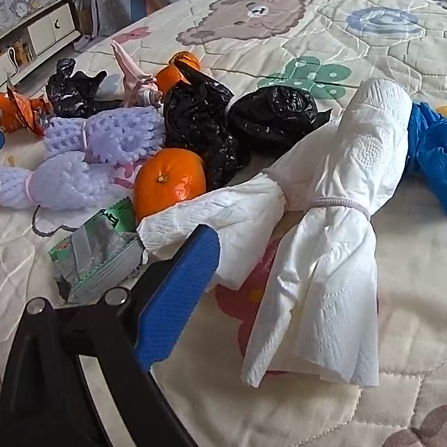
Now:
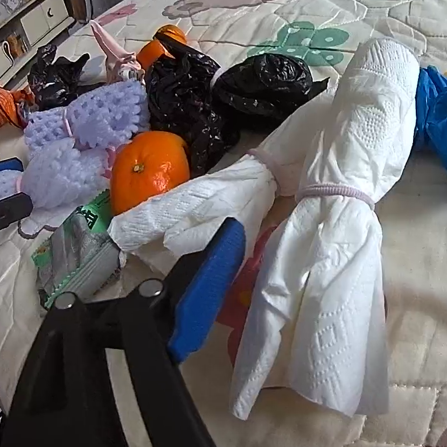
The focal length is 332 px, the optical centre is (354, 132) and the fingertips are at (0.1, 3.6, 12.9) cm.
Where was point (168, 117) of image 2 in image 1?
[186, 138]
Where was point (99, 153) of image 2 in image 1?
[107, 169]
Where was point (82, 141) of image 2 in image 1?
[95, 153]
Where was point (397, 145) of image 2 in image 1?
[390, 169]
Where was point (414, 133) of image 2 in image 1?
[406, 160]
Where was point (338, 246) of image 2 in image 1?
[340, 244]
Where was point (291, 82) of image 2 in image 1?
[299, 112]
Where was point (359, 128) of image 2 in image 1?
[359, 153]
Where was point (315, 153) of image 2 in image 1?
[321, 173]
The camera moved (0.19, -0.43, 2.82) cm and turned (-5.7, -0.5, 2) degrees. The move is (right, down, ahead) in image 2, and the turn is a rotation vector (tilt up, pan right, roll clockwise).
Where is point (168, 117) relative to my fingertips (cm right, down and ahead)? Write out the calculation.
Same point in image 1: (186, 138)
Lens distortion: too large to triangulate
Depth ≈ 19.5 cm
Right of the camera ≈ -12.3 cm
Down from the camera ≈ -1.0 cm
Offset = (right, down, depth) − fingertips = (-12.3, -1.0, 19.5) − (0.1, 3.6, 12.9) = (-12.4, -4.6, 6.6) cm
Between the fingers? no
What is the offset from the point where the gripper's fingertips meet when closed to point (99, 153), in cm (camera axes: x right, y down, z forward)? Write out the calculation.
Same point in image 1: (107, 169)
Lens distortion: too large to triangulate
Depth ≈ 17.1 cm
Right of the camera ≈ -16.8 cm
Down from the camera ≈ 1.4 cm
Offset = (right, down, depth) − fingertips = (-16.8, 1.4, 17.1) − (0.1, 3.6, 12.9) = (-16.9, -2.2, 4.2) cm
Between the fingers? no
